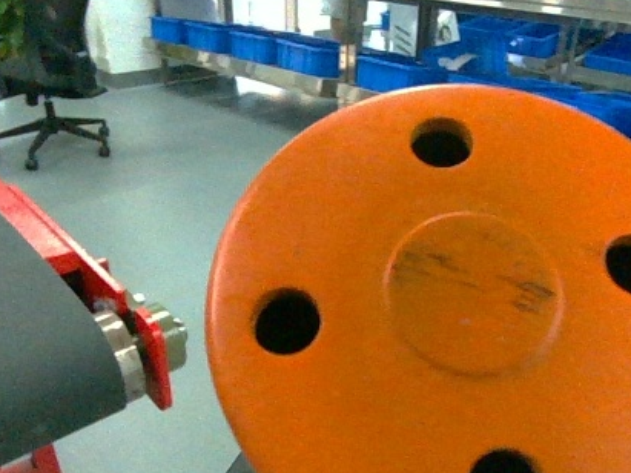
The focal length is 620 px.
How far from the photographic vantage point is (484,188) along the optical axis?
81 millimetres

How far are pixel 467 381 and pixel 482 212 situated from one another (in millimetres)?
22

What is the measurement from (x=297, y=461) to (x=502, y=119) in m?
0.05

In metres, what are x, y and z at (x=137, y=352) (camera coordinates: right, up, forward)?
(-0.151, -0.099, 0.524)

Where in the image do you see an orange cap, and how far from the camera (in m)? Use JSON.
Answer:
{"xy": [476, 330], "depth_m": 0.075}

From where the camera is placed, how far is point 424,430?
72mm

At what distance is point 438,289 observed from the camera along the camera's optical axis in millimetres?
78

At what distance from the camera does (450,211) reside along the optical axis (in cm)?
8.1

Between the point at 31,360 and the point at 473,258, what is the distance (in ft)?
1.56

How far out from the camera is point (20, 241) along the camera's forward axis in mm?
636

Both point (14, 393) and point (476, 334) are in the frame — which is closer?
point (476, 334)

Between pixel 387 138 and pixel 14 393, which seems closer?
pixel 387 138

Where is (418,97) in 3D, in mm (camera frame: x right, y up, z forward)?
(14, 19, 84)

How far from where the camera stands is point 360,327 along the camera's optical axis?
0.08 metres

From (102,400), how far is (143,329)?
0.07m

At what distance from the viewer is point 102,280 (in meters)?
0.58

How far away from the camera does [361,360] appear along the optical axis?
77 millimetres
